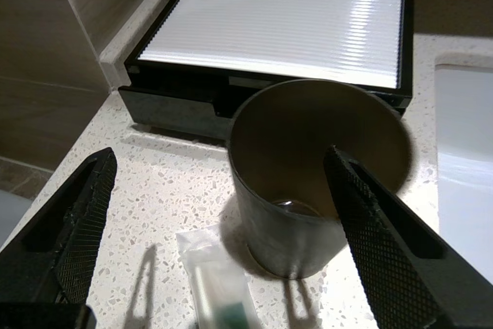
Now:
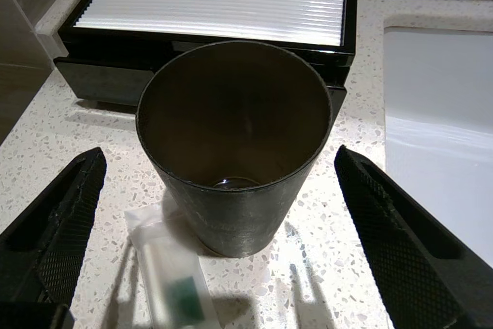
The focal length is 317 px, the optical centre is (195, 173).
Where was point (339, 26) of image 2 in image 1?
[394, 68]
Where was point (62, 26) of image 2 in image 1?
[128, 58]
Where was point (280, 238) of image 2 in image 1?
[329, 272]
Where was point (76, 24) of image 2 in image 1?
[140, 56]
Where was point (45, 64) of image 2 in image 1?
[103, 89]
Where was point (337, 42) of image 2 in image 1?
[393, 84]
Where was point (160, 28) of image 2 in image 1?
[220, 64]
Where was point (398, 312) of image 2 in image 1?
on the gripper
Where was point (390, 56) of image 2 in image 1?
[440, 92]
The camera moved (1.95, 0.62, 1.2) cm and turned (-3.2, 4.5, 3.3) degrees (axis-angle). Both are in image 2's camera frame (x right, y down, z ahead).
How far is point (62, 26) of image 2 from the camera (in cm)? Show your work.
Same point in image 1: (128, 58)
Lens distortion: small
With the camera's turn undone = (128, 58) rotated by (3.2, -4.5, -3.3) degrees = (92, 40)
Shift in x = 92 - 62 = 30 px
Pixels from centre = 92 - 195 = -103 px
Depth = (focal length * move right - pixels from centre * move ahead) / shift = (317 * 1.95 - (-103) * 1.2) / 30 = (618.15 - (-123.6)) / 30 = 741.75 / 30 = 24.7 cm
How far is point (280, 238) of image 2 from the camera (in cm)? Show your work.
Same point in image 1: (329, 272)
Lens distortion: small
With the camera's turn undone = (329, 272) rotated by (3.2, -4.5, -3.3) degrees = (304, 243)
Shift in x = 304 - 280 = 24 px
Pixels from centre = 304 - 195 = 109 px
Depth = (focal length * move right - pixels from centre * move ahead) / shift = (317 * 1.95 - 109 * 1.2) / 24 = (618.15 - 130.8) / 24 = 487.35 / 24 = 20.3 cm
